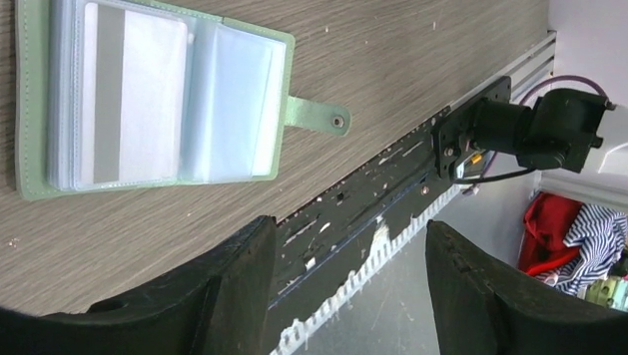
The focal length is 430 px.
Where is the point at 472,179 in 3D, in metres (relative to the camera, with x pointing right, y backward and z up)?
(0.215, -0.566, -0.003)

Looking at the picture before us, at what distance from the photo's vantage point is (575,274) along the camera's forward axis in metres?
0.797

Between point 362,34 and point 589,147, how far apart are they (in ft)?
0.863

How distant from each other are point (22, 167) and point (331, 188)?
0.227 m

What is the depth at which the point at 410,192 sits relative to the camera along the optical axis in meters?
0.470

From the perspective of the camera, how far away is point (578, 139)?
421 millimetres

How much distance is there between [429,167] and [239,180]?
10.59 inches

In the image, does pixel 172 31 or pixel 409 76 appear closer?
pixel 172 31

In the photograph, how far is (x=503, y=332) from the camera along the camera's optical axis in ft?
0.217

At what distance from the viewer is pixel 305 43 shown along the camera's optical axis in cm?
31.7

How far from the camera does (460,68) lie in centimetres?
49.1

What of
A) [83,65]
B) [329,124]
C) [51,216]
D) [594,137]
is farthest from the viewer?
[594,137]

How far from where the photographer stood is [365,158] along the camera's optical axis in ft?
1.322

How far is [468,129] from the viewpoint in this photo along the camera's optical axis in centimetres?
51.7

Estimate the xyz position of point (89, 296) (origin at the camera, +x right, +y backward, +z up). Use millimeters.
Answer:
(-124, -253, -66)

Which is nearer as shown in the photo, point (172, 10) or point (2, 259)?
point (2, 259)

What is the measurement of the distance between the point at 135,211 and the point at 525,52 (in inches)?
23.59

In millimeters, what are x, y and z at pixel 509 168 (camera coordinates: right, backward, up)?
(316, -668, 15)

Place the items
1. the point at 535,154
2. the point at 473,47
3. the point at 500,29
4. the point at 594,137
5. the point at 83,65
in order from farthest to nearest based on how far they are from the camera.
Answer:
the point at 500,29 → the point at 473,47 → the point at 535,154 → the point at 594,137 → the point at 83,65

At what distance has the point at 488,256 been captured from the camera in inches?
3.89

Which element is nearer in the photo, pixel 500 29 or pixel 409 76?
pixel 409 76

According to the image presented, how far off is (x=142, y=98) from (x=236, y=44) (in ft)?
0.217

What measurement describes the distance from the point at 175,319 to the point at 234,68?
0.718 ft
